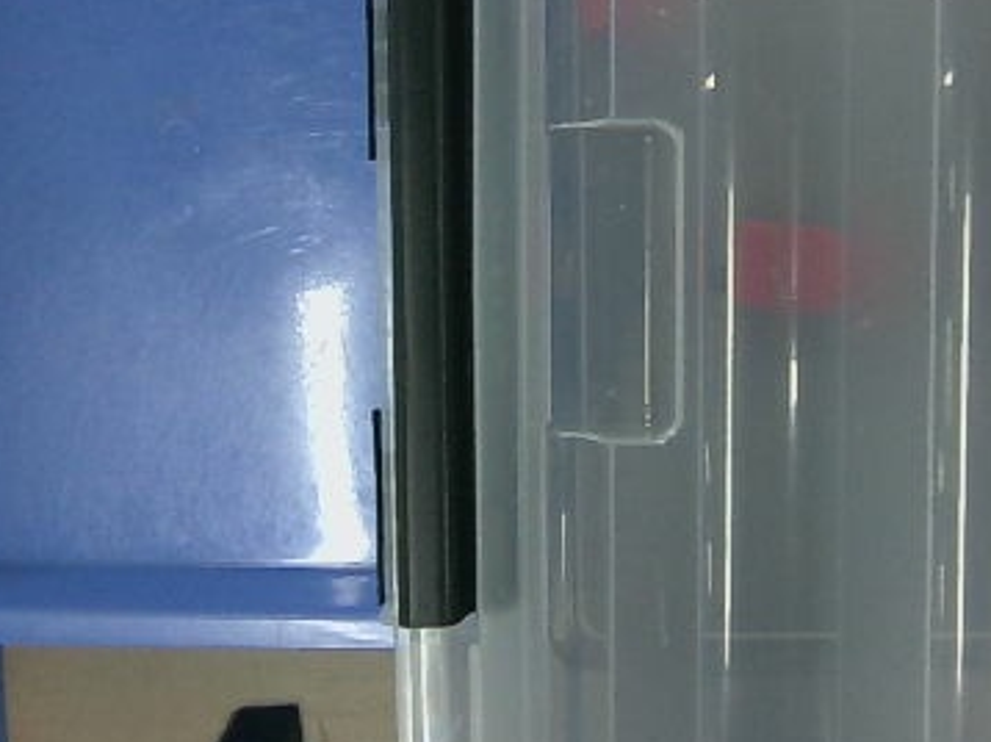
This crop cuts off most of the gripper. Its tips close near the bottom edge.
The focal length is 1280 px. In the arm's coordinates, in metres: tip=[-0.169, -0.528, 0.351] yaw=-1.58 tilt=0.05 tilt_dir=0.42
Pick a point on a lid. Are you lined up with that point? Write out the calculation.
Lid: pixel (95, 186)
Spot straight below the gripper: (654, 344)
Error right in the image: about -0.223 m
Error up in the image: about 0.064 m
Image right, in the arm's axes = (cos(yaw), sin(yaw)) = (cos(-1.58), sin(-1.58)) = (-0.009, -1.000)
Image up, in the arm's axes = (-sin(yaw), cos(yaw)) = (1.000, -0.009)
Move = error right * image right + error up * image up = -0.223 * (-0.009, -1.000) + 0.064 * (1.000, -0.009) = (0.066, 0.222) m
Goal = tip + move = (-0.169, -0.528) + (0.066, 0.222) = (-0.103, -0.306) m
Distance to move = sqrt(0.066^2 + 0.222^2) = 0.232 m
Lined up (within 0.02 m)? 0.232 >= 0.02, so no
